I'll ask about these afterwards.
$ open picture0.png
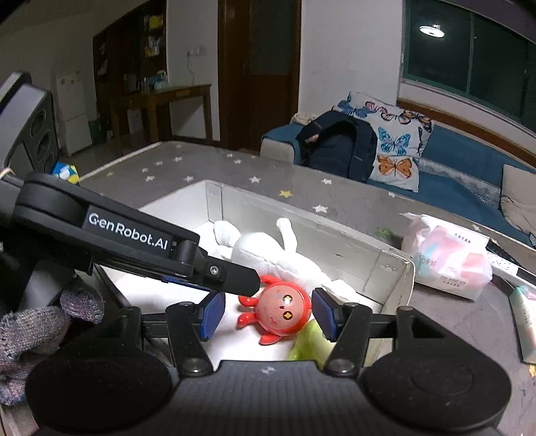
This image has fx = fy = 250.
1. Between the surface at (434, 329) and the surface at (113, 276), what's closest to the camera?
The surface at (434, 329), by the look of it.
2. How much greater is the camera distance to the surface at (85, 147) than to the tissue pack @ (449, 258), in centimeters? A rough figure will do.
The surface at (85, 147) sits 301 cm further back.
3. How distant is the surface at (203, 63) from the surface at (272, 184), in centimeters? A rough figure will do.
About 237 cm apart.
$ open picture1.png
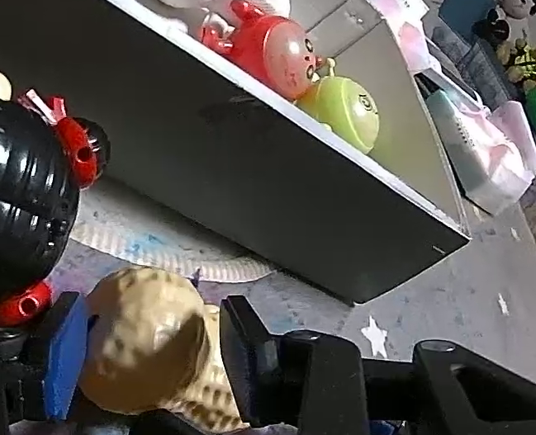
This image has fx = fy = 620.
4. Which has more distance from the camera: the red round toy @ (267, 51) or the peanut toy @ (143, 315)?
The red round toy sits farther back.
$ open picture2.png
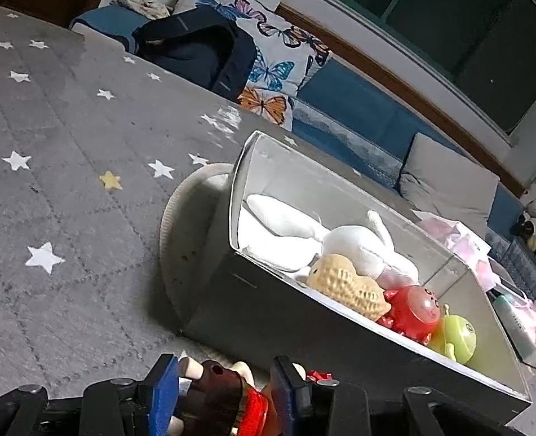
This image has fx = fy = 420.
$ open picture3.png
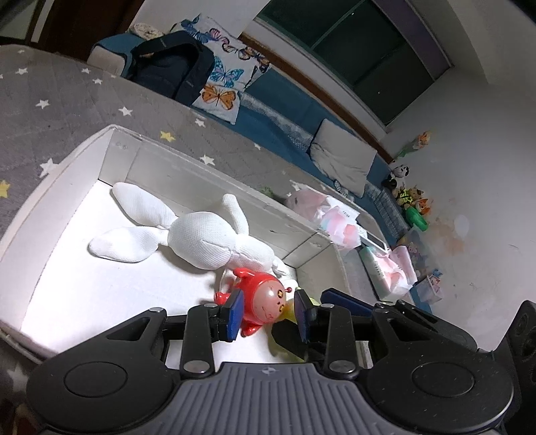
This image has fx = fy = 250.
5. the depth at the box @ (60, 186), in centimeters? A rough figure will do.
About 12 cm from the camera.
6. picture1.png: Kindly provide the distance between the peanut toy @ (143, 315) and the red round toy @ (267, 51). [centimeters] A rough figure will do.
Around 18 cm.
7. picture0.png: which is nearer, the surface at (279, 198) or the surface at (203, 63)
The surface at (279, 198) is the nearer one.
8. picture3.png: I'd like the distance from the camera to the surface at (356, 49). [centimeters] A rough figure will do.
The camera is 198 cm from the surface at (356, 49).
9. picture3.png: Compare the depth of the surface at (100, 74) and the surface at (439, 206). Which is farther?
The surface at (439, 206), it's more distant.
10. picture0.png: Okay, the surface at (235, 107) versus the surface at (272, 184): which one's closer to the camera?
I'd say the surface at (272, 184).
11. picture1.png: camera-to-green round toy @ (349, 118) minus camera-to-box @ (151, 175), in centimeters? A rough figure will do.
About 9 cm further away.
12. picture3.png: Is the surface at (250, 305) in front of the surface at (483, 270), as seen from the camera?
Yes
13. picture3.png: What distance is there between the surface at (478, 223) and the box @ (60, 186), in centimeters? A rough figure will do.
237 cm or so.
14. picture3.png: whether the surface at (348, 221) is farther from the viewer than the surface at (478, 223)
No
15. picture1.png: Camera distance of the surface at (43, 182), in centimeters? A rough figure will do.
Approximately 14 cm.
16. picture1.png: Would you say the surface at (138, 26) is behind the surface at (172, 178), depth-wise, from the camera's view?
No
